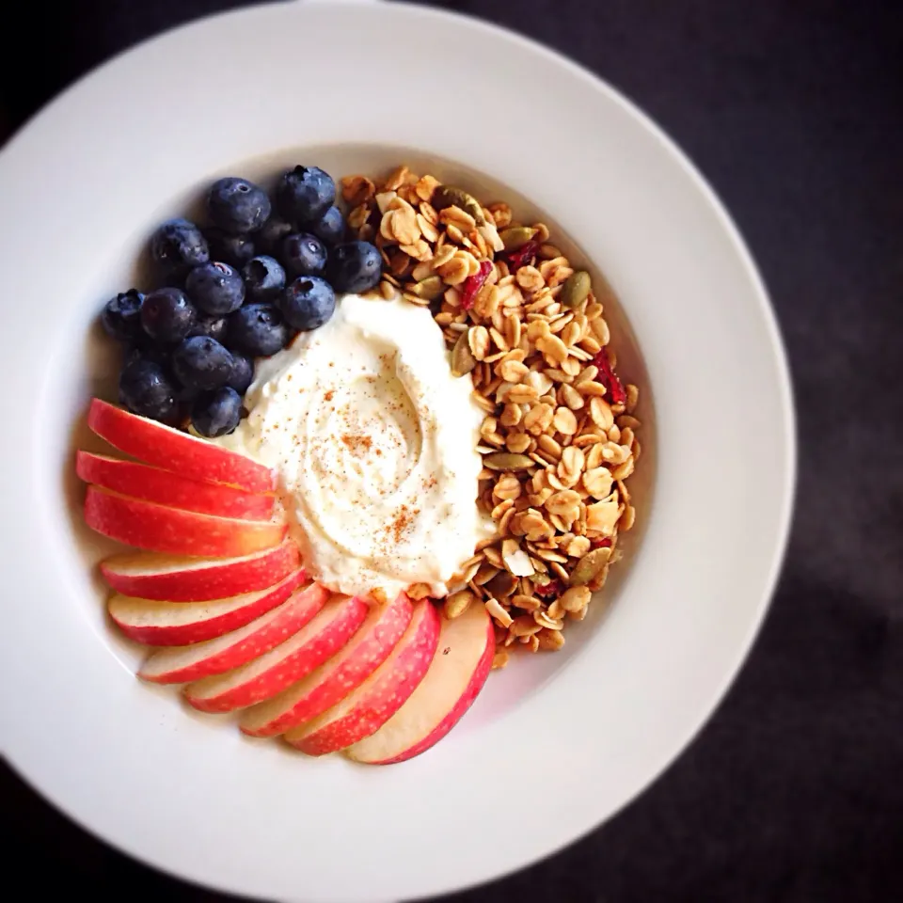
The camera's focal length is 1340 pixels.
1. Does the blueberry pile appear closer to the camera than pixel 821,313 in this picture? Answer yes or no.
yes
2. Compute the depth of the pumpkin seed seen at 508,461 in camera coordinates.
Looks like 370 millimeters.
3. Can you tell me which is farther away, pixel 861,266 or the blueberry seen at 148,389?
It would be pixel 861,266.
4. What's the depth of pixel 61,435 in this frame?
It's roughly 361 millimeters from the lens.
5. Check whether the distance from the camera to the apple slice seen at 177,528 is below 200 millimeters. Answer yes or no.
no
